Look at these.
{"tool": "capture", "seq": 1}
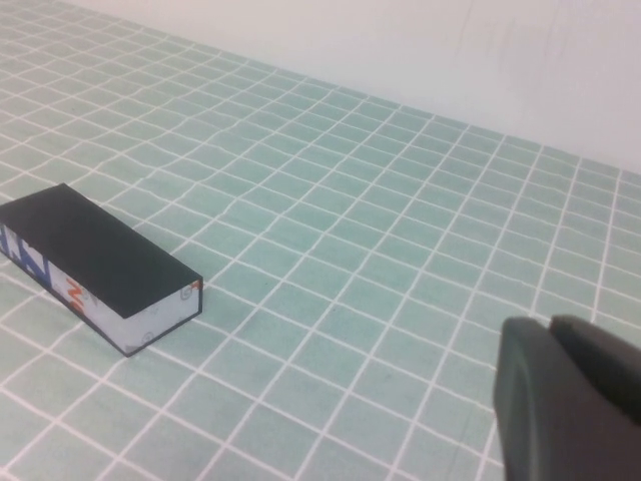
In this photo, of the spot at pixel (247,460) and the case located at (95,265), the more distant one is the case located at (95,265).
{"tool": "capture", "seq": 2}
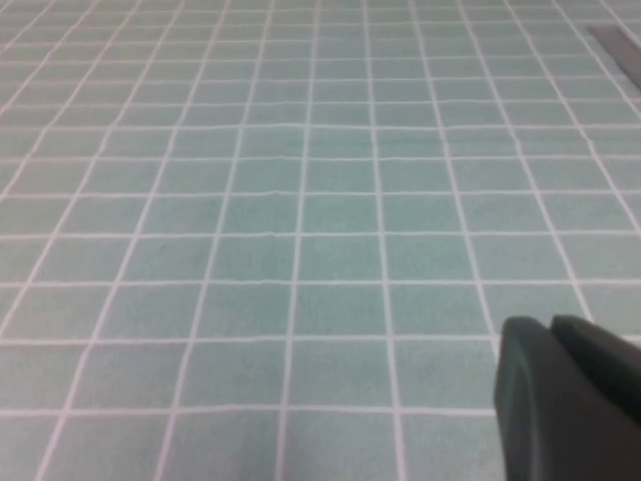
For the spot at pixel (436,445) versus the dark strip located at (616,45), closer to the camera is the spot at pixel (436,445).
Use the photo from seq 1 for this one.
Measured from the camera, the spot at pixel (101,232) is 46.9 centimetres away.
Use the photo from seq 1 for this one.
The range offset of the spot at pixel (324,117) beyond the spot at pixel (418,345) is 29.4 centimetres.
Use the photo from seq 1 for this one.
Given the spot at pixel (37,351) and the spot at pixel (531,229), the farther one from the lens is the spot at pixel (531,229).
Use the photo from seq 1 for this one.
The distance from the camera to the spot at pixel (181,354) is 43.3 centimetres.
